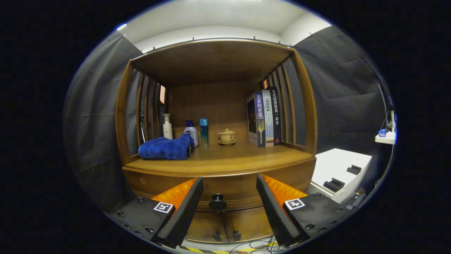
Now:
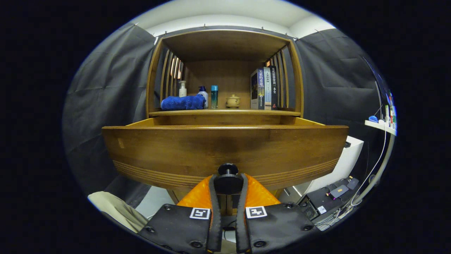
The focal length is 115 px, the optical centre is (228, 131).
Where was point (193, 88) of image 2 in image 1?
[180, 121]
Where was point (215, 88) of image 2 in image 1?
[204, 122]
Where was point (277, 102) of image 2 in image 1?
[281, 134]
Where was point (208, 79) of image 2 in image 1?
[196, 109]
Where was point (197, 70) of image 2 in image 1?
[183, 98]
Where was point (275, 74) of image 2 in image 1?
[276, 98]
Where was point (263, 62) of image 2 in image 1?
[260, 81]
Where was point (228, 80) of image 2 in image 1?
[220, 108]
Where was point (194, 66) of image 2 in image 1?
[179, 92]
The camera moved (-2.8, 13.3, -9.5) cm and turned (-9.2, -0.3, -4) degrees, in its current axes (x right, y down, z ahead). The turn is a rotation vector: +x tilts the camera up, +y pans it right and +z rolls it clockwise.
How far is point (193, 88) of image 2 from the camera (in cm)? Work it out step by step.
In image 1: (180, 121)
Lens distortion: too large to triangulate
Depth ~ 65.7 cm
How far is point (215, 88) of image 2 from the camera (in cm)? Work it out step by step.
In image 1: (204, 122)
Lens distortion: too large to triangulate
Depth ~ 59.0 cm
